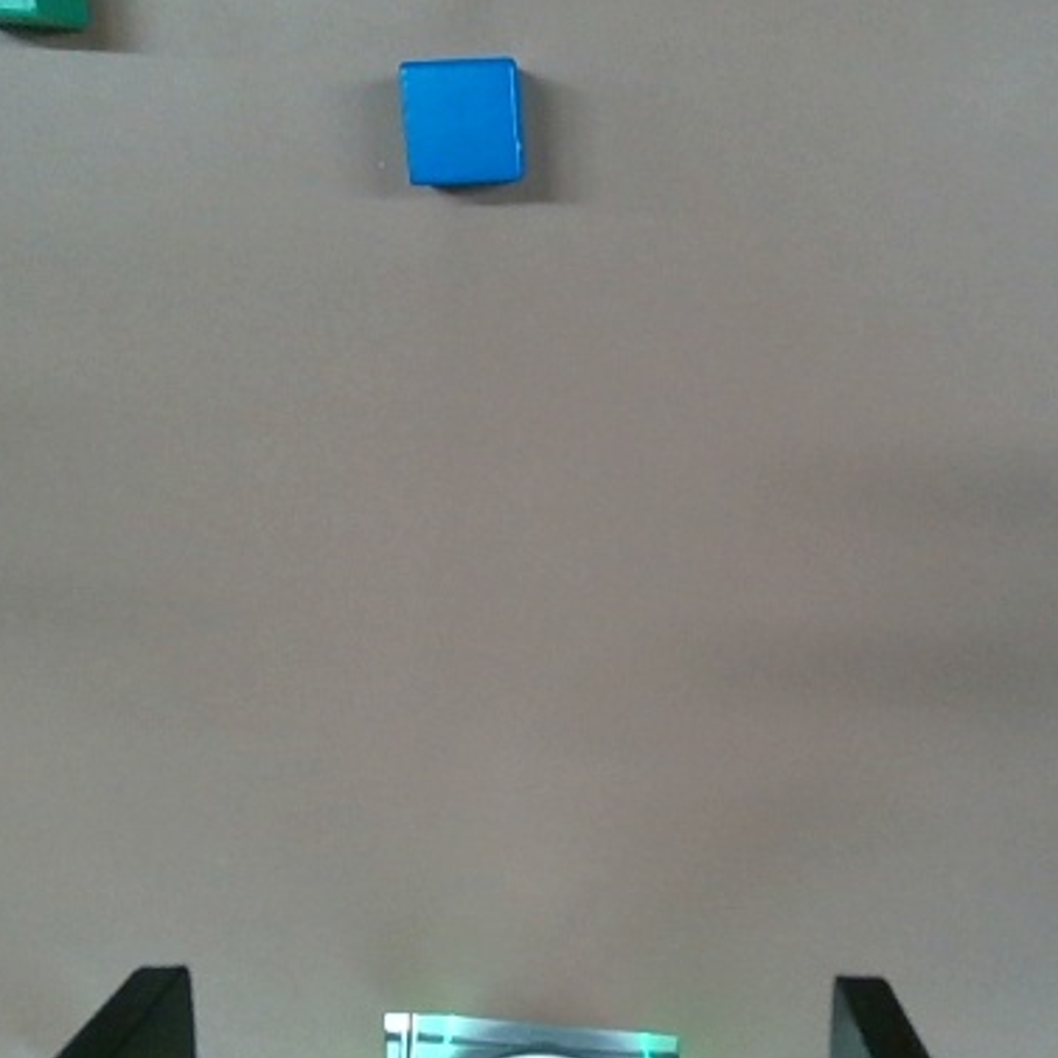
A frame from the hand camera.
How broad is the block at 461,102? The estimated width of the block at 461,102 is 50 mm.
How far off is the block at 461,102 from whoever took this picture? Judging by eye, the block at 461,102 is 469 mm from the camera.
